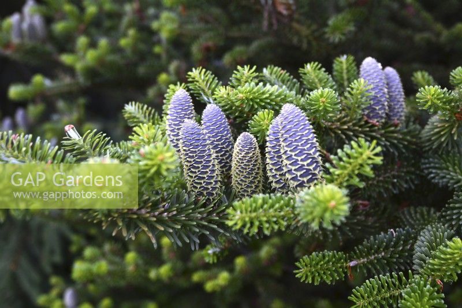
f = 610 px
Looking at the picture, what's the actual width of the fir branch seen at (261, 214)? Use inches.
about 1.1 inches
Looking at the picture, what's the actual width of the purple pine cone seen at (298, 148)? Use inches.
about 1.1 inches
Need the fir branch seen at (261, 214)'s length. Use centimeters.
about 4.8 centimeters
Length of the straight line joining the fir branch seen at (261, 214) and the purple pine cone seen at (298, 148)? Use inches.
about 2.5 inches
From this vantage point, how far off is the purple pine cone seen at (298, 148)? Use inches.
about 18.2 inches
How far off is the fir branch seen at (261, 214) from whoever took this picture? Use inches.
about 17.1 inches
